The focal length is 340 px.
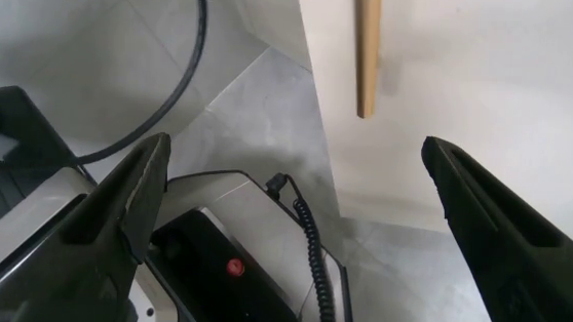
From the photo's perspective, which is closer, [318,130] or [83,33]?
[83,33]

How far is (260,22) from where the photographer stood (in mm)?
822

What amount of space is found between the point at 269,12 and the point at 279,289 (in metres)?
0.583

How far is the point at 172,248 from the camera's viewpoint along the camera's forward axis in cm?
66.3

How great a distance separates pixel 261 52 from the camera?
93.6 centimetres

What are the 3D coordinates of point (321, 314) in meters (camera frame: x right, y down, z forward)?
(0.061, 0.269, 0.600)

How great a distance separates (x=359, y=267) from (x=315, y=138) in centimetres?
31.7

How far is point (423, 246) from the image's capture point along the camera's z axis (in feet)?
2.340

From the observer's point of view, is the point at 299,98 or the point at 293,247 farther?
the point at 299,98

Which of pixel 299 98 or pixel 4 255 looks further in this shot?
pixel 299 98

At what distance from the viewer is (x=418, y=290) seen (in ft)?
2.253

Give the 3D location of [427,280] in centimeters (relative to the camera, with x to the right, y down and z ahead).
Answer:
(28.1, 23.9, 69.0)

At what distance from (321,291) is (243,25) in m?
0.639

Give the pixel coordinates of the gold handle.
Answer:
[368,40]

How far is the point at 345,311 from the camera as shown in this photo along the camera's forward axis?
1.995 feet

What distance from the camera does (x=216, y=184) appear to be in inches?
28.10

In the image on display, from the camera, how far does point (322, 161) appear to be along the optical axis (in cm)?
82.3

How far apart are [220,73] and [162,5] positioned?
0.848 feet
